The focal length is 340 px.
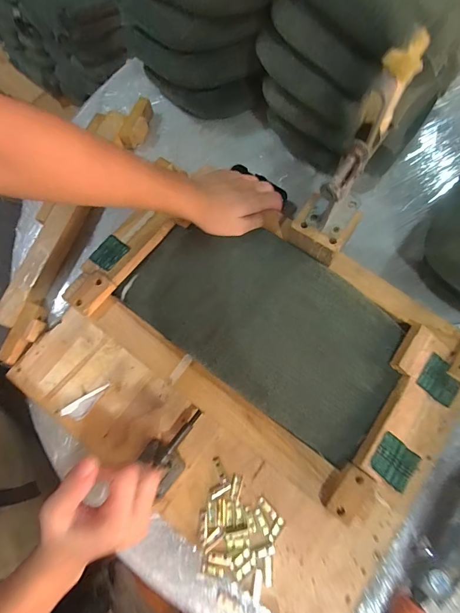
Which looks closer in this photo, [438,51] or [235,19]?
[438,51]

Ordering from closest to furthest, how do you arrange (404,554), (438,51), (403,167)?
(438,51)
(404,554)
(403,167)

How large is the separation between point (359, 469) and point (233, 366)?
18.6cm

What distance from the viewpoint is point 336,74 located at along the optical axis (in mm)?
423

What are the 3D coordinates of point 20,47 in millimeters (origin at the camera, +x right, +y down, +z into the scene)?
(-872, -1080, 1420)

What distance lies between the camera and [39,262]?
1.711 feet

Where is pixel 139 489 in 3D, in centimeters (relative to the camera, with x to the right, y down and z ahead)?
(-8.5, 17.2, 32.1)

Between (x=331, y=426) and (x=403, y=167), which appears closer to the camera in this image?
(x=331, y=426)

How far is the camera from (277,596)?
41.2cm

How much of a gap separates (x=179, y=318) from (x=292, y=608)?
0.376 meters

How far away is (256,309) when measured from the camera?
0.451 meters

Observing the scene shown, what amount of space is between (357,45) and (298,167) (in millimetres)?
223

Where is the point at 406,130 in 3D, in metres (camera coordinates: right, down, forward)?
(0.271, -0.269, 0.522)

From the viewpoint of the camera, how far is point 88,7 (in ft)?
3.294

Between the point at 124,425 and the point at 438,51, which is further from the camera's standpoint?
the point at 124,425

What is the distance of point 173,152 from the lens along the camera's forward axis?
62.4 centimetres

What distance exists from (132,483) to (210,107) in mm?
614

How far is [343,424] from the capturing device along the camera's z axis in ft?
1.359

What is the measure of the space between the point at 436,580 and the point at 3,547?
0.554 m

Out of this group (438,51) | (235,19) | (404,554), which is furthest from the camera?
(235,19)

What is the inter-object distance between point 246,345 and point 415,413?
21.9 cm

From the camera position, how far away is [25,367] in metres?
0.493

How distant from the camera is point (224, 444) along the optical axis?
456 mm
